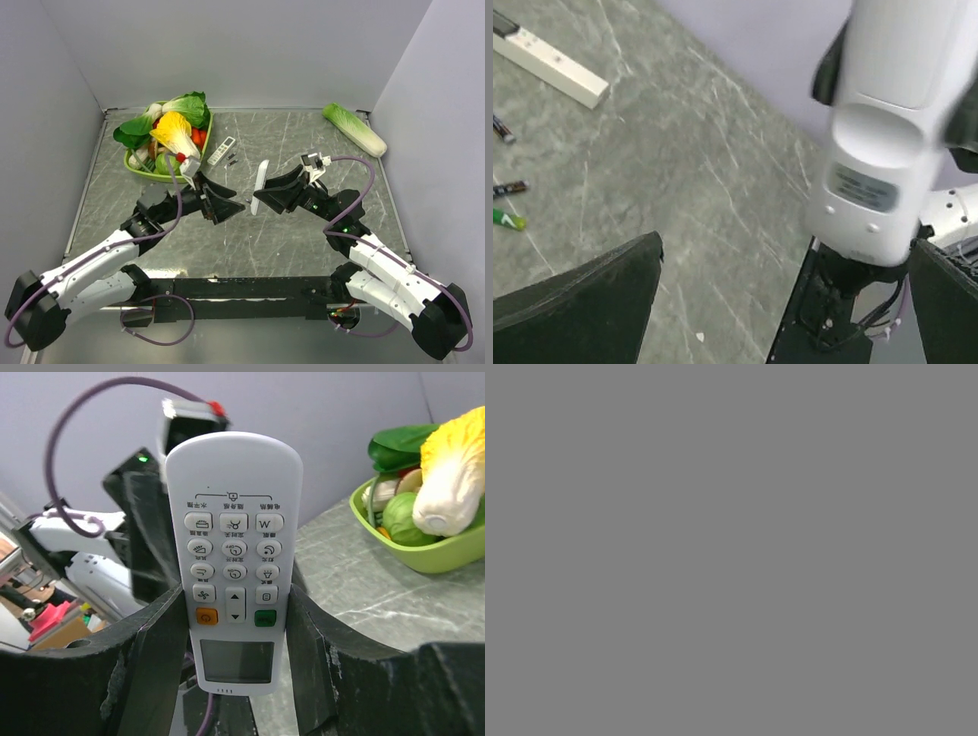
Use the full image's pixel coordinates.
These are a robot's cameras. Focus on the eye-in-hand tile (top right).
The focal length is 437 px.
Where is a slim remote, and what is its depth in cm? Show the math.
Pixel: (524, 37)
Edges: (518, 65), (536, 36)
Apparent size = sqrt((536 - 518)^2 + (65 - 36)^2) = 34 px
Actual size: about 3.6 cm
Depth = focal length * actual size / apparent size = 437 * 3.6 / 34 = 46.3 cm
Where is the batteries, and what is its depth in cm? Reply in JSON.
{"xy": [493, 216], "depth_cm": 34.6}
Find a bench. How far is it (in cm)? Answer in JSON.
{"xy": [669, 183], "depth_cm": 49.3}
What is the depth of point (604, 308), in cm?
10.9
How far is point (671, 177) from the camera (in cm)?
49.9
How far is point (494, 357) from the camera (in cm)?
6.9
